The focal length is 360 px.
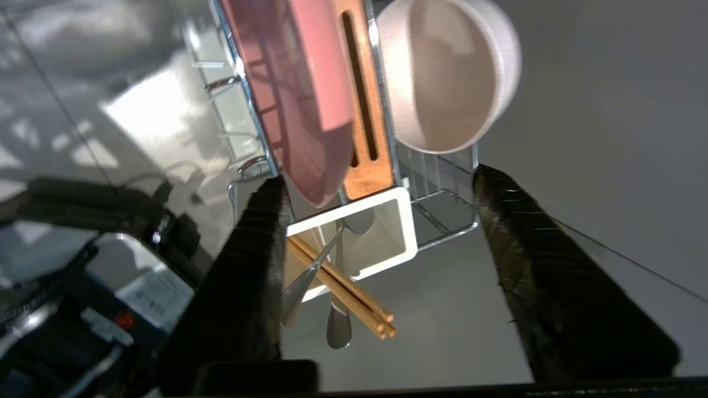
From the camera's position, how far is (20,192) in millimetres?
718

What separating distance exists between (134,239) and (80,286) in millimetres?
121

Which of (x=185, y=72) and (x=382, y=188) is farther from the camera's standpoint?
(x=185, y=72)

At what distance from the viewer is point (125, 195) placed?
76.8 cm

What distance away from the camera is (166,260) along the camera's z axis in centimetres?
62.2

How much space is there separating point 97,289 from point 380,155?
57.1cm

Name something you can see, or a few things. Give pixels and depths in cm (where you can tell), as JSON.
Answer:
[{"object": "brown wooden insert", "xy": [368, 139], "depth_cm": 30.3}, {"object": "grey metal spoon", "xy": [338, 326]}, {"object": "pale-pink plate", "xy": [298, 93]}]

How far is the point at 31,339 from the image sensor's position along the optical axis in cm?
62.2

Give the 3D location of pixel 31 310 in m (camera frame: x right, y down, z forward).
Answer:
(-0.540, 0.182, 0.604)

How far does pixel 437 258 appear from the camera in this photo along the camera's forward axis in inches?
16.25

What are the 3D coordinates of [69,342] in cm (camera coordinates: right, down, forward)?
(-50.7, 25.1, 64.2)

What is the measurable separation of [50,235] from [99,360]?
0.285 meters

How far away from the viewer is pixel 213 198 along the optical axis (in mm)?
749

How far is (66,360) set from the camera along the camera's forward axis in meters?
0.657

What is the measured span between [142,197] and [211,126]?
0.235 meters

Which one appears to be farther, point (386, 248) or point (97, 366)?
point (97, 366)

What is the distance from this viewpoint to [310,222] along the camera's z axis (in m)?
0.339

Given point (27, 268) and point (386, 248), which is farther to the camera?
point (27, 268)
